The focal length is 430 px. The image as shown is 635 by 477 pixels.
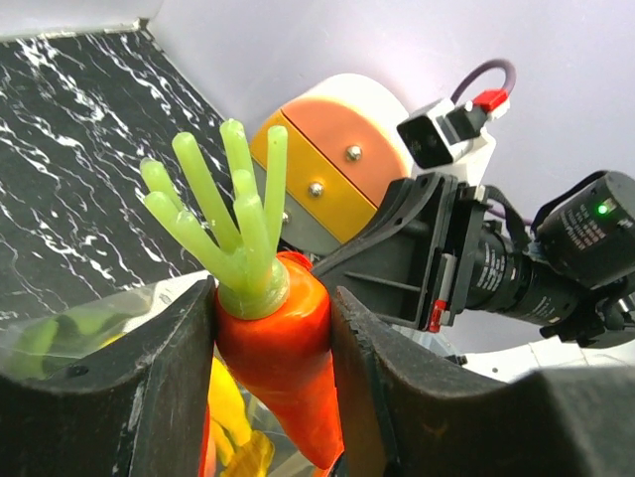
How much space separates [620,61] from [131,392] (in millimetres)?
732

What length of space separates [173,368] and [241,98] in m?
0.80

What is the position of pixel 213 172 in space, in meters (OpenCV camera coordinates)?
(-0.172, -0.109, 0.697)

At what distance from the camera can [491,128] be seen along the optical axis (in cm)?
69.5

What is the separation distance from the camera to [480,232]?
276 mm

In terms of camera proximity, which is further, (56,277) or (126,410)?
(56,277)

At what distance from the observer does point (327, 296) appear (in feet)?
0.46

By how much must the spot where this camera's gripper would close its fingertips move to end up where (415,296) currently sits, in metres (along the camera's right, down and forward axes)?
(0.076, 0.016, 0.127)

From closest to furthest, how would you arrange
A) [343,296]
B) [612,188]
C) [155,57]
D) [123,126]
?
[343,296] → [612,188] → [123,126] → [155,57]

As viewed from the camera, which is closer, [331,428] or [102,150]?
[331,428]

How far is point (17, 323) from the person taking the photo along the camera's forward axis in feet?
1.24

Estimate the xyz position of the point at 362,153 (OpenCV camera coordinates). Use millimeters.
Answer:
(59, -113, 579)

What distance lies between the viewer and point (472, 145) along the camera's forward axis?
308 mm

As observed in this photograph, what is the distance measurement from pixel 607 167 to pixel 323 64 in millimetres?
464

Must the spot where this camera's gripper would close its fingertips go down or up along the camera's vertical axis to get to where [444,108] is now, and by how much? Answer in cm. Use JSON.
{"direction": "up", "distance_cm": 10.9}

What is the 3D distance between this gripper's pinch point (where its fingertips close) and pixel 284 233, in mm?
530

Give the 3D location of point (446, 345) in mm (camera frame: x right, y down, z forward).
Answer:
(258, 215, 886)

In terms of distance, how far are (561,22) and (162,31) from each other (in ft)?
2.25

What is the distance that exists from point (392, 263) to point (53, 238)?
1.242 ft

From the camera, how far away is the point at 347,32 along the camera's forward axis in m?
0.71

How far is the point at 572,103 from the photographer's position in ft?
2.11

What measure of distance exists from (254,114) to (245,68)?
8.7cm

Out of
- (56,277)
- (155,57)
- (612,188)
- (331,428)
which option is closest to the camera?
(331,428)

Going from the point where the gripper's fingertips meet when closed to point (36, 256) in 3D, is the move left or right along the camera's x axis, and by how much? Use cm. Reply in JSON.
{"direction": "left", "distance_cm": 28.0}

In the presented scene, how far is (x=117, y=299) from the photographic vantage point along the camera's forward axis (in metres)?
0.46

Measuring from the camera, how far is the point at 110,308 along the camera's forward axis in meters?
0.45

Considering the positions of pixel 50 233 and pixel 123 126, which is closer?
pixel 50 233
